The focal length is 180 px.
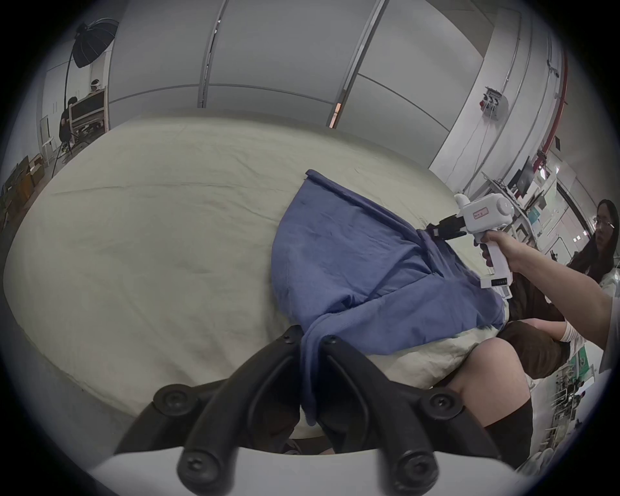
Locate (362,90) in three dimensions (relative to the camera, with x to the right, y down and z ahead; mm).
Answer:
(392, -1189, 1004)

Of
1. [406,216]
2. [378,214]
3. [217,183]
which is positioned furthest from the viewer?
[406,216]

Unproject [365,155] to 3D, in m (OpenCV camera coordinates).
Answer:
(0.229, -0.384, 0.673)

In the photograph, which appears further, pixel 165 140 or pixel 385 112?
pixel 385 112

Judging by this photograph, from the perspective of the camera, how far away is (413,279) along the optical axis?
23.8cm

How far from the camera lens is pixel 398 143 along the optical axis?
138.6 centimetres

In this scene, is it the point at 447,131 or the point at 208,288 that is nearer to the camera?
the point at 208,288

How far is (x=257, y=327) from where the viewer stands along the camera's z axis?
180 millimetres

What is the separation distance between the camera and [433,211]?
552 millimetres

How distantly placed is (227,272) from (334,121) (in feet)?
4.804

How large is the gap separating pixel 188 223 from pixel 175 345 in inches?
6.64

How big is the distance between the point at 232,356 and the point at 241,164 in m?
0.364

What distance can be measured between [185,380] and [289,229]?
224mm

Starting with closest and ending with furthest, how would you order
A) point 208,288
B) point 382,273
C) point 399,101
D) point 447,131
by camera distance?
1. point 208,288
2. point 382,273
3. point 399,101
4. point 447,131

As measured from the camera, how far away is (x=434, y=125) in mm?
1233

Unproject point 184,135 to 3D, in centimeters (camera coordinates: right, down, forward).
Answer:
(-37.6, -33.8, 39.5)

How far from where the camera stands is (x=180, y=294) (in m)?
0.170

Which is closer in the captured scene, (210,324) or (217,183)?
(210,324)

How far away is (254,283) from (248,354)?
83mm

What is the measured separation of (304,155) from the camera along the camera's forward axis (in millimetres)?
480

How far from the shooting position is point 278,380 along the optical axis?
0.065 m

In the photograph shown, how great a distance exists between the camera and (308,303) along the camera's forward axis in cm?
17.3

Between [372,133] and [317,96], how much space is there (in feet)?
1.857
